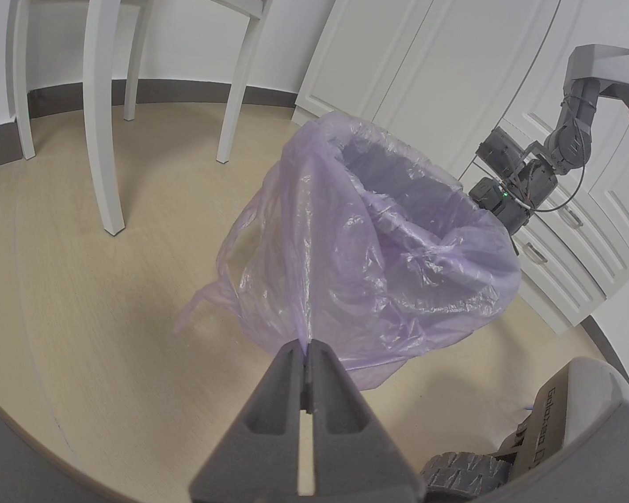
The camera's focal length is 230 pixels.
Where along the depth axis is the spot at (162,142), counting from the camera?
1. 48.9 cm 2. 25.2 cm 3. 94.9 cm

1

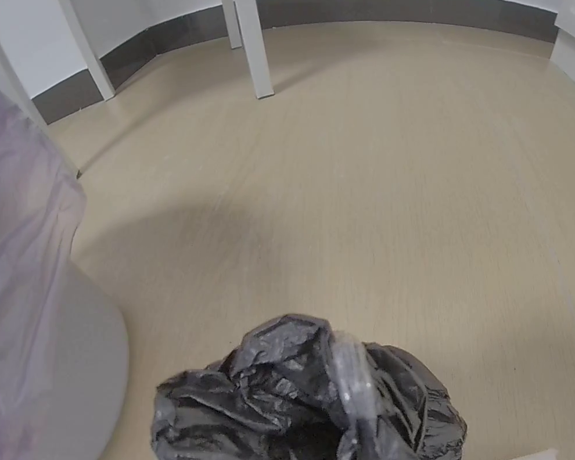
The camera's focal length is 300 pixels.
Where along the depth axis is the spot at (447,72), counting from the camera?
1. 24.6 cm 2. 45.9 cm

2

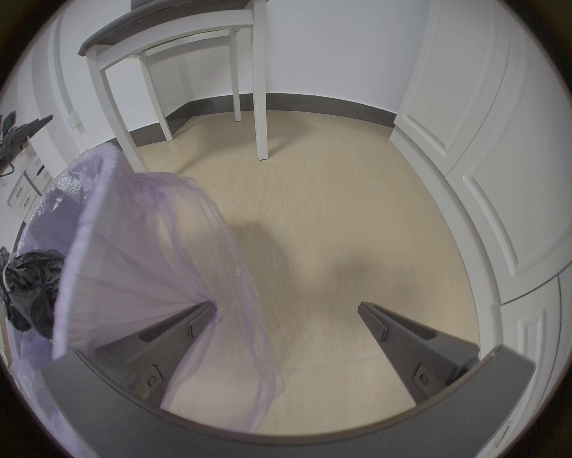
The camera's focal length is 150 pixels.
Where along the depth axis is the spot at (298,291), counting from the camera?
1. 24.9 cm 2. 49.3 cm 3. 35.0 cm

1

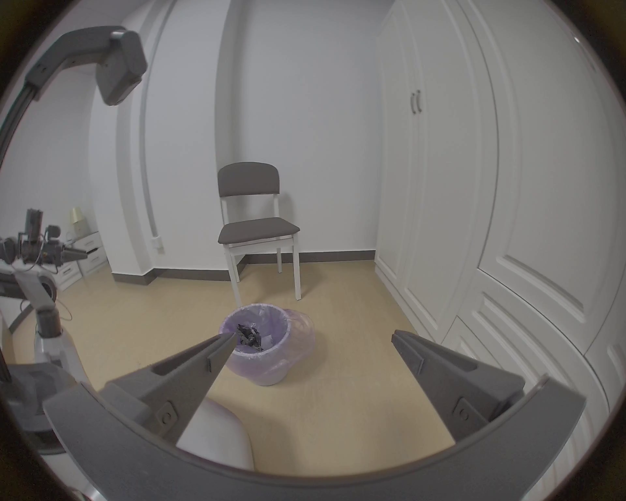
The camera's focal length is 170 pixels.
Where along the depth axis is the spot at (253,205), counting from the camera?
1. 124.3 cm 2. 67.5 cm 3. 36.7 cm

1

